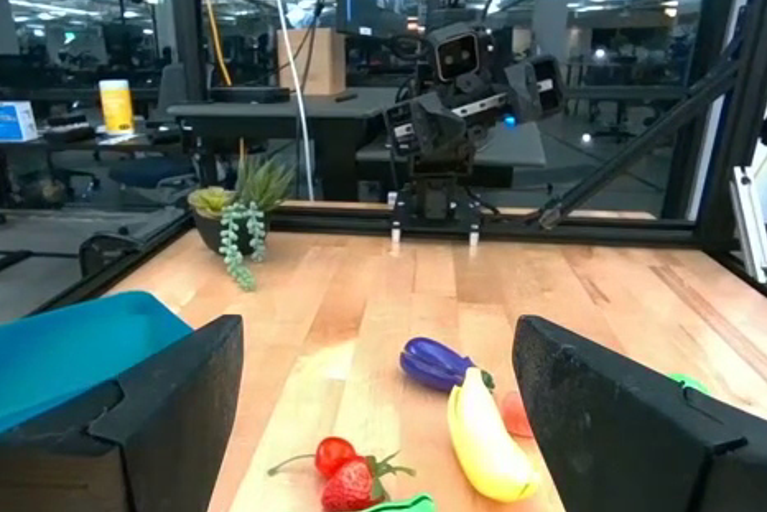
**Question:** To start with the leftmost of the two items in the image, which should the arm pick up, the eggplant or the blue tupperware? Return JSON.
**Answer:** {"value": "the blue tupperware"}

**Question:** Suppose a coordinate system puts the blue tupperware at a higher x than the eggplant. Toward which image side, left or right, does x increase? Return JSON.
**Answer:** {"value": "left"}

**Question:** When a scanner sweeps this picture from top to bottom, does it reach the eggplant earlier than the banana? Return JSON.
**Answer:** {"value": "yes"}

